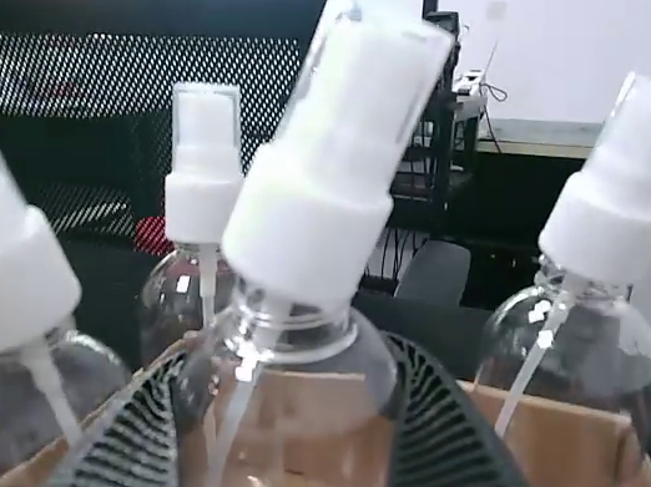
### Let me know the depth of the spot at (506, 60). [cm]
Approx. 199.0 cm.

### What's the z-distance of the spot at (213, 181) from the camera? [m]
Approx. 0.150 m.

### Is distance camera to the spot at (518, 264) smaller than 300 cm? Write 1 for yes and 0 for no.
1

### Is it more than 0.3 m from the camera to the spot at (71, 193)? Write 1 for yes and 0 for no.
1

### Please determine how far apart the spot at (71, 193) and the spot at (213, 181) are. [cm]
Approx. 40.7 cm.

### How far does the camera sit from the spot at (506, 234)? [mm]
Approx. 1902 mm.

